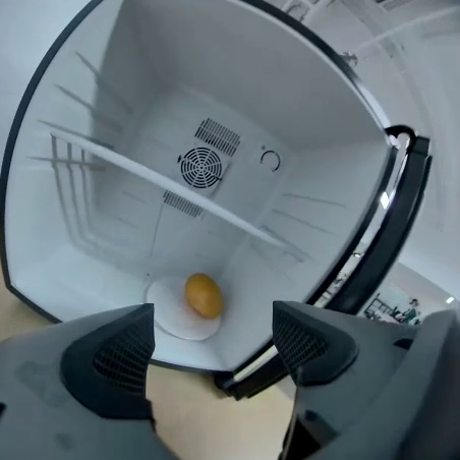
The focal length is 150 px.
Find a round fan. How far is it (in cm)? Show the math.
Pixel: (203, 170)
Endpoints: (192, 148), (211, 187)
Size in pixels = √((211 - 192)² + (187 - 148)²) = 43 px
Real size ≈ 8.2 cm
Depth = focal length · real size / size in pixels = 150 · 8.2 / 43 = 28.6 cm
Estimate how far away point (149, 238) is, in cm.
32.0
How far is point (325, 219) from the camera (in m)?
0.178
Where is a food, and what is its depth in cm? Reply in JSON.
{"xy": [205, 295], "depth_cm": 27.2}
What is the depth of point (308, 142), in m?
0.229
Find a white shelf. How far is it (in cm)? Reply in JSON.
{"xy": [130, 168], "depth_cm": 13.9}
